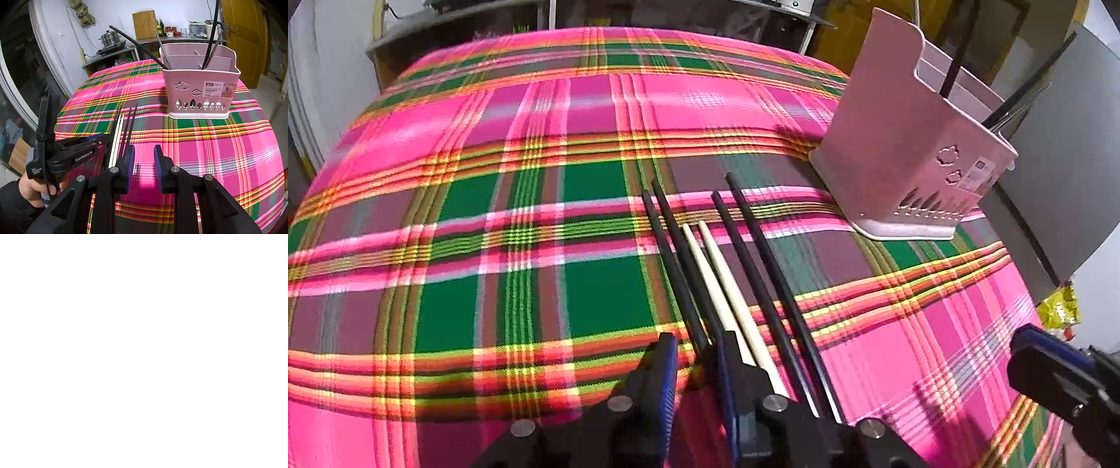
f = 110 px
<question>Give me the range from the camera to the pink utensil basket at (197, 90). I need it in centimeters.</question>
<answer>The pink utensil basket at (197, 90) sits about 17.4 cm away.</answer>
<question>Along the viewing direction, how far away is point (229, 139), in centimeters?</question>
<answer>16.6 cm or so.</answer>
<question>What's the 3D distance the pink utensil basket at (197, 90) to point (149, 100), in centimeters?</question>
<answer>~14.3 cm</answer>
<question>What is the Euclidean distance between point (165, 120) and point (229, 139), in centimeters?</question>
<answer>I get 14.4 cm.</answer>
